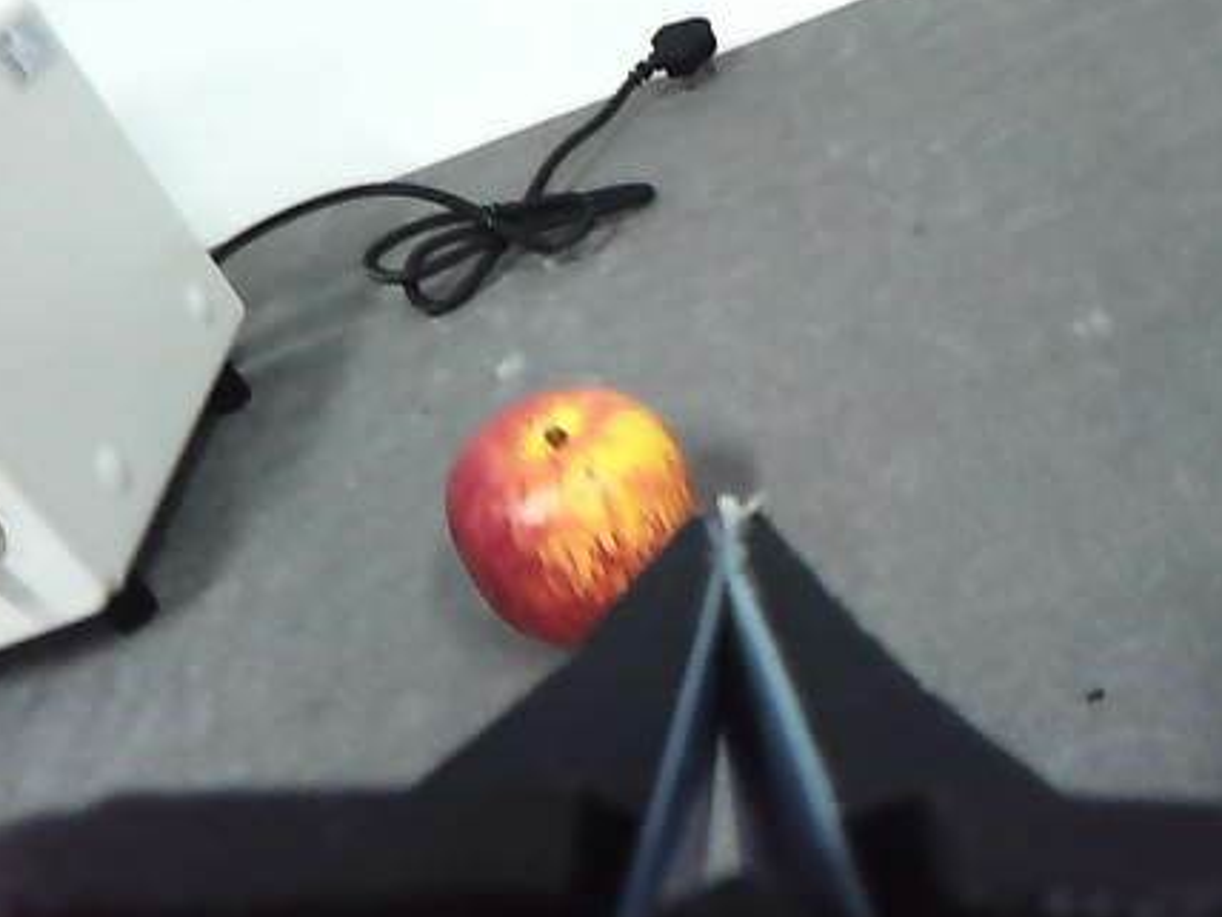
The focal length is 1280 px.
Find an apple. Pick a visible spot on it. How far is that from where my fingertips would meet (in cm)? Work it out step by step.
Where the fingertips would meet: pixel (729, 544), depth ≈ 13.4 cm
Apple: pixel (561, 509), depth ≈ 36.7 cm
Ahead = object depth − fingertip depth = 36.7 − 13.4 = 23.3 cm
Right of the fingertips ≈ -4.8 cm
Down from the fingertips ≈ 3.5 cm
Total distance = √(ahead² + right² + down²) = √(23.3² + (-4.8)² + 3.5²) = 24.0 cm
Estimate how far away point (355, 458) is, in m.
0.54
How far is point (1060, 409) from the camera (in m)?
0.41
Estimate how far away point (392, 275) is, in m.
0.63
